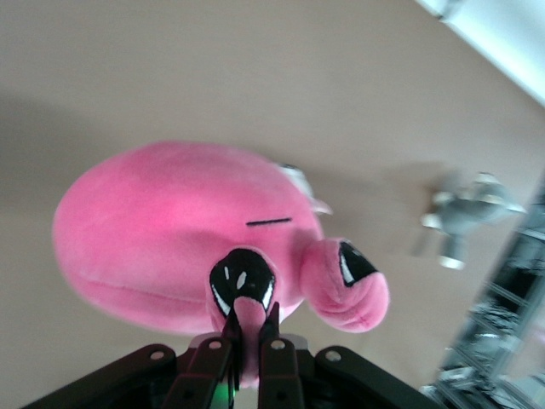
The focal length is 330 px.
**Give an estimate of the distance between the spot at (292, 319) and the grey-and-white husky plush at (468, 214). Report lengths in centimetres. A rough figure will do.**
53 centimetres

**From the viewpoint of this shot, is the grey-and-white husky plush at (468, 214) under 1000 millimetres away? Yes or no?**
Yes

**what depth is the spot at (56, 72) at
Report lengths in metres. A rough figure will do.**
0.46 metres

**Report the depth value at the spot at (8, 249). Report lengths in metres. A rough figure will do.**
0.51 metres

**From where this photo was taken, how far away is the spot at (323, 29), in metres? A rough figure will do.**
0.62 metres

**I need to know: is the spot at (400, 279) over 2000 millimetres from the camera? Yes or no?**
No

